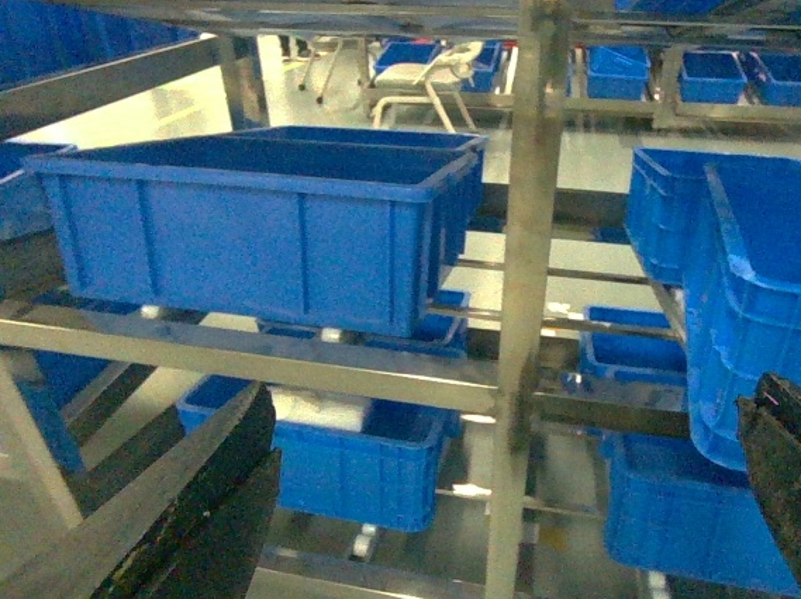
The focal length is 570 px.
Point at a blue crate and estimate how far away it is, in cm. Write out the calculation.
Pixel: (307, 236)
Opposite edges: (54, 220), (431, 243)
Size in the image = sqrt((431 - 54)**2 + (243 - 220)**2) = 378 px
True size ~ 44.0 cm
Distance = focal length * true size / size in the image = 570 * 44.0 / 378 = 66.3 cm
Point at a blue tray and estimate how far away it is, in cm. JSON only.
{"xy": [683, 515], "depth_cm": 78.8}
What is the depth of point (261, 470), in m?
0.092
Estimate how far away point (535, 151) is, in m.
0.448
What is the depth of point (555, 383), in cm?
57.7
